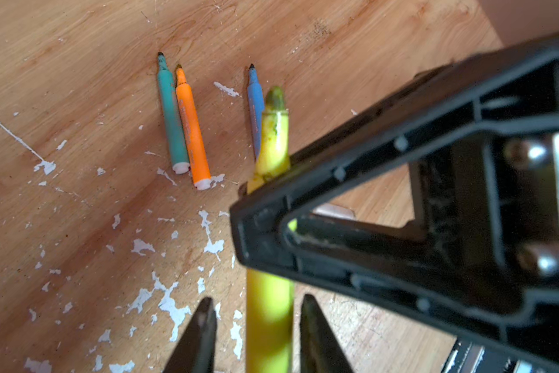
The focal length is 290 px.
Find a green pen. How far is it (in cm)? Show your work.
Position in the image: (177, 147)
Edge pixels: (159, 52), (182, 173)
Apparent size = √((182 − 159)² + (173 − 52)²) = 123 px
Real size ≈ 12.2 cm
Depth = focal length × real size / apparent size = 290 × 12.2 / 123 = 28.8 cm
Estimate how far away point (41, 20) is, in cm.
30.8
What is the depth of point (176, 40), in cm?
32.0
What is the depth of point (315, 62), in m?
0.33
